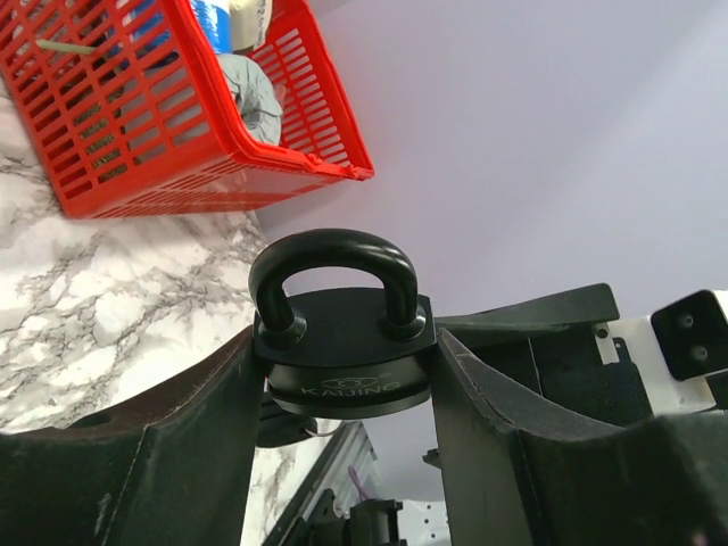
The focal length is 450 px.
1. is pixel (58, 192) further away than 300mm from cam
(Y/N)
Y
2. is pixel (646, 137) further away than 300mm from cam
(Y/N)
Y
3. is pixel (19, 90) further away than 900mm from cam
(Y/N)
N
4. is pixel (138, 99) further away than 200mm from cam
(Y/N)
Y
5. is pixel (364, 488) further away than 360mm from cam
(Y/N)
Y
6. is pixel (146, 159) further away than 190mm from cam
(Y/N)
Y
